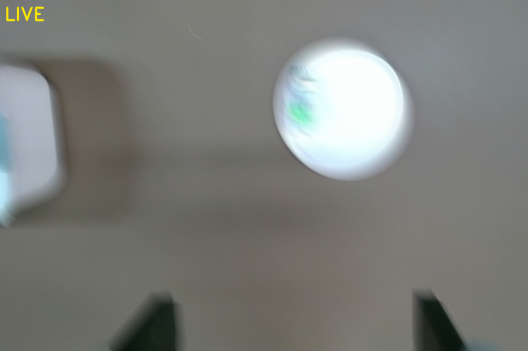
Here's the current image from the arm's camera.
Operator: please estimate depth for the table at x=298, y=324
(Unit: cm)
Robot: Around 64.0 centimeters.
